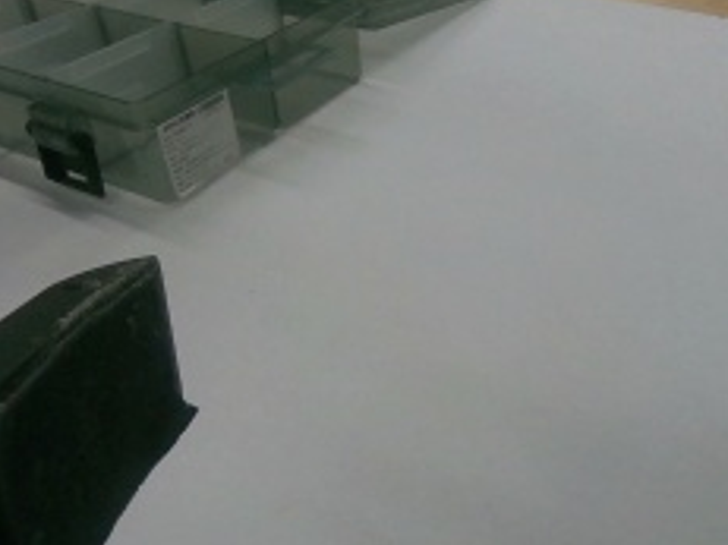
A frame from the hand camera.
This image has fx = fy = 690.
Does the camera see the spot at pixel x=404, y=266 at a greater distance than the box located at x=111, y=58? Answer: No.
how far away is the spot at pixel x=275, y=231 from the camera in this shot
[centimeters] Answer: About 25.0 cm.
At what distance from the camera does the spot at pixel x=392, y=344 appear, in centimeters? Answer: About 20.0 cm.
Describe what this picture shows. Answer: A see-through greyish plastic box with compartments, a dark latch and a printed label sits on a white surface, with a black gripper finger at the lower left.
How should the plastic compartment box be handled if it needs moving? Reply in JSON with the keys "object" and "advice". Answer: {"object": "plastic compartment box", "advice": "Keep it level, hold it by its sturdy outer walls and avoid pulling on the latch."}
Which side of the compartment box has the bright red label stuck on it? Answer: The label is white, not red.
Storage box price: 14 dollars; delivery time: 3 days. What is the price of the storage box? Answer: The storage box costs 14 dollars.
